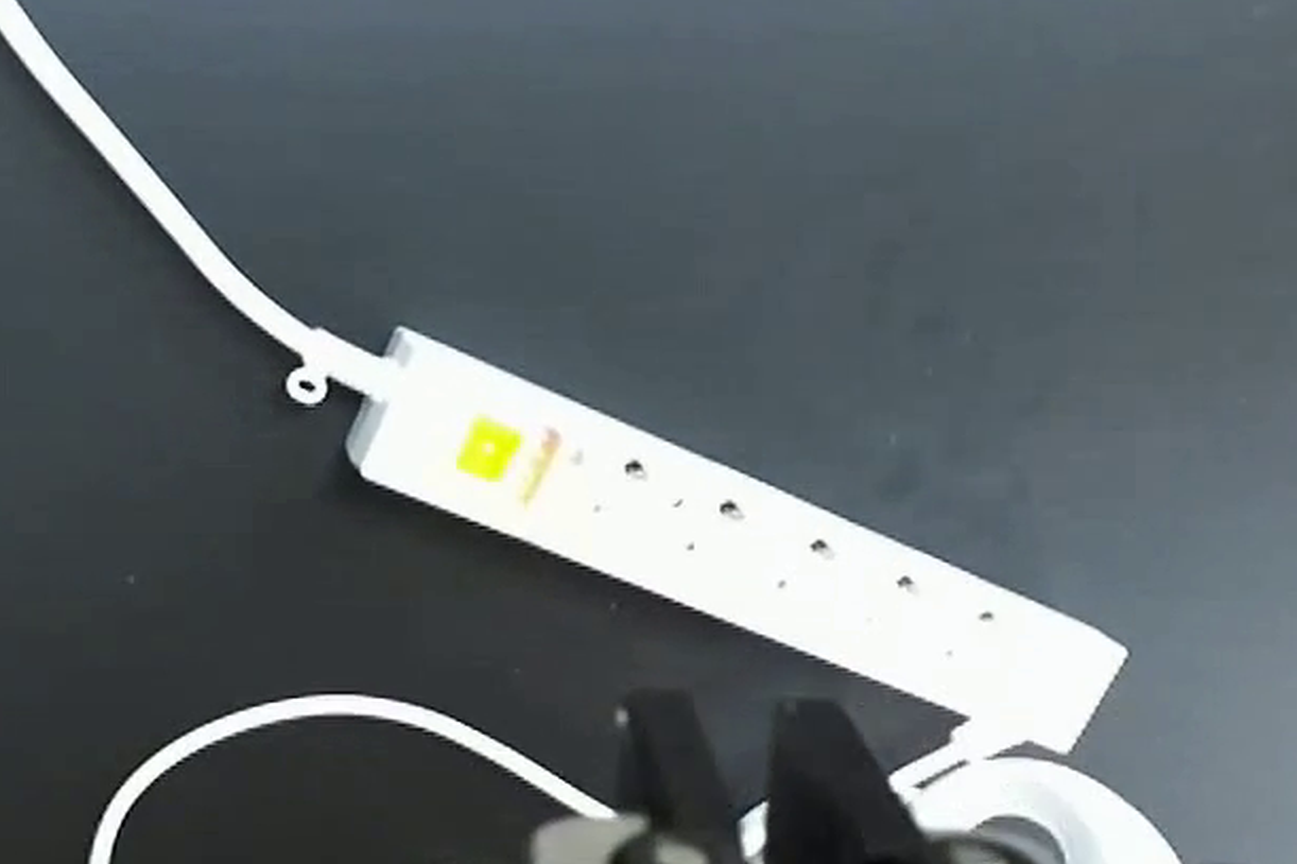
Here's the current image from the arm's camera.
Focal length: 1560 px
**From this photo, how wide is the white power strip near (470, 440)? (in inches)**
2.1

